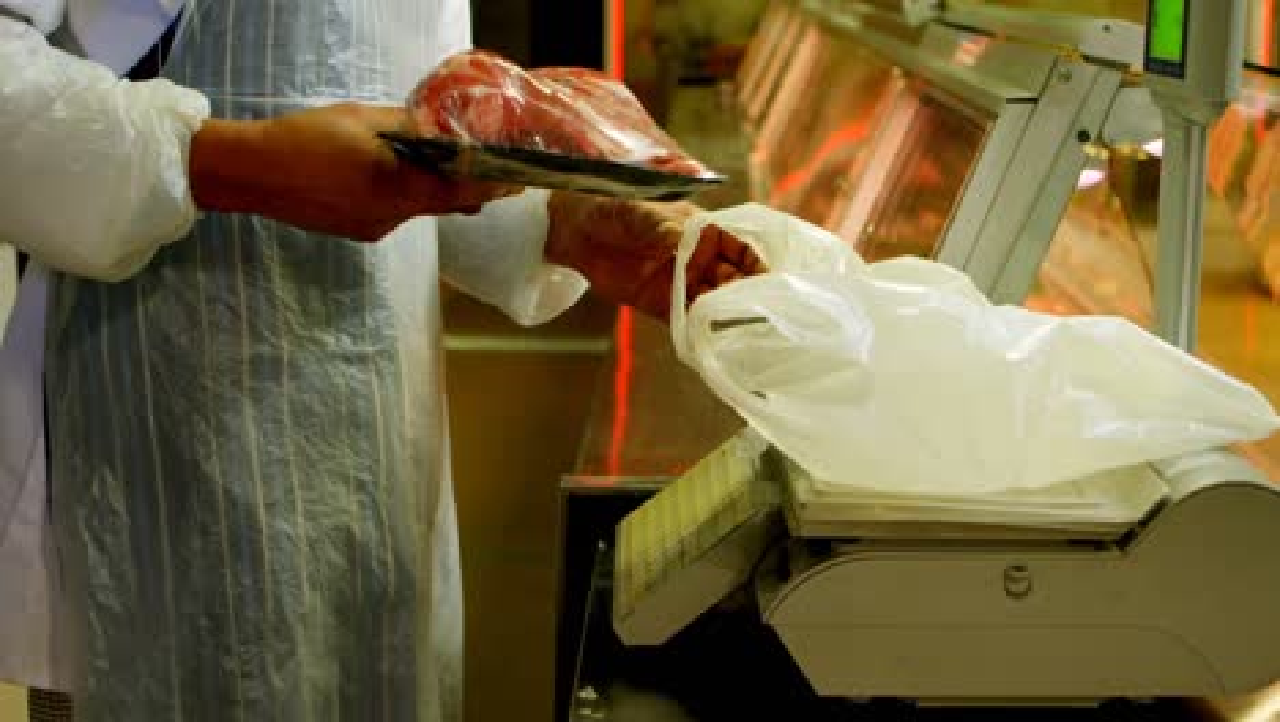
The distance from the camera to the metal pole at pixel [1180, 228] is 148 cm.
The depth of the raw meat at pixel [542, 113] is 138 cm.
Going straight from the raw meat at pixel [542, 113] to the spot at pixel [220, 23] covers 28 cm.
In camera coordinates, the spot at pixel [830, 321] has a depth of 134 cm.
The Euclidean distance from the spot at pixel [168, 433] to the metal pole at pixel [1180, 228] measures 66 cm.
